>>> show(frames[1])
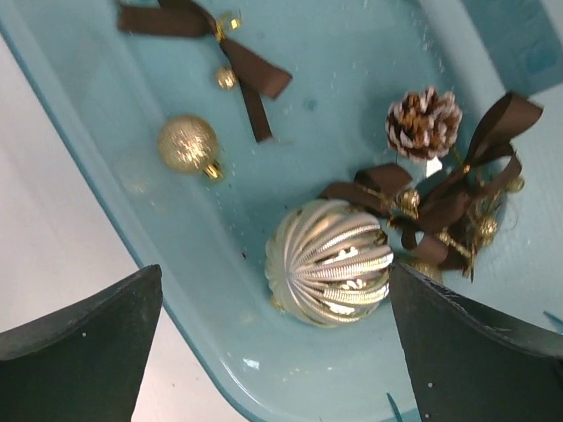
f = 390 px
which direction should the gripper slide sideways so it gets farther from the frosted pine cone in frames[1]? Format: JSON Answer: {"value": "left"}
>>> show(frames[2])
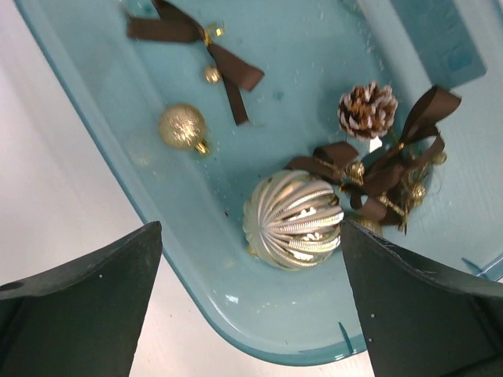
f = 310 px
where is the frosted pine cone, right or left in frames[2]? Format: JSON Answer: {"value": "right"}
